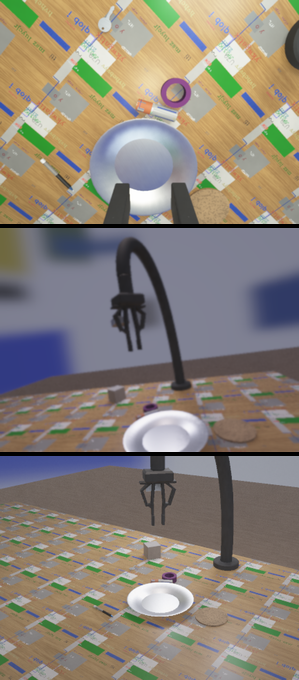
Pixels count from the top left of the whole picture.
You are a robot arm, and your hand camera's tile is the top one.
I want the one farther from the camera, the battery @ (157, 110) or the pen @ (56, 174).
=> pen
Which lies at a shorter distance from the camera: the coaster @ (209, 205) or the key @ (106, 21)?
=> key
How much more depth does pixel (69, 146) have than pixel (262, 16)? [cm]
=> 4.9
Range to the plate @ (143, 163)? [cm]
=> 31.3
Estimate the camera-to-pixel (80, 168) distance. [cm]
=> 32.1
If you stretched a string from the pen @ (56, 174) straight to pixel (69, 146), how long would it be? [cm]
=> 6.1
